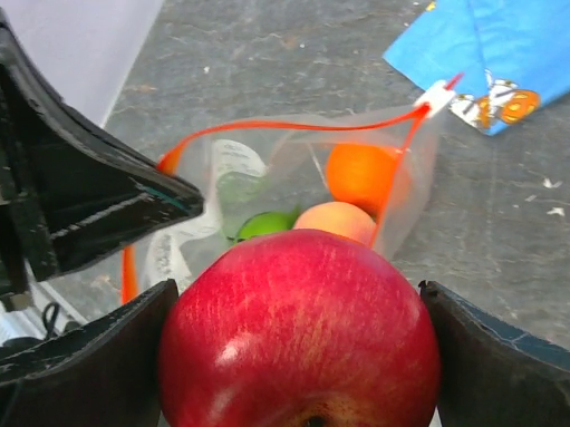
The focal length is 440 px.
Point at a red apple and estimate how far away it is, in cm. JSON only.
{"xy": [300, 341], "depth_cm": 9.8}
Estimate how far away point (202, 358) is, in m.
0.099
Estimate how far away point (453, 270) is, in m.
0.380
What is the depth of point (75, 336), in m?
0.096
